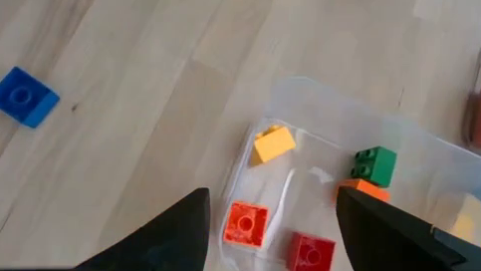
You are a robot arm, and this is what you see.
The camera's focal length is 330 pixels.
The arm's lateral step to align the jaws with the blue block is one hundred seventy-three millimetres to the left.
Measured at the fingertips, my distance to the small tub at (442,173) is two hundred ninety-three millimetres.
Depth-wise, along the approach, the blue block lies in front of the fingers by one hundred forty-two millimetres.
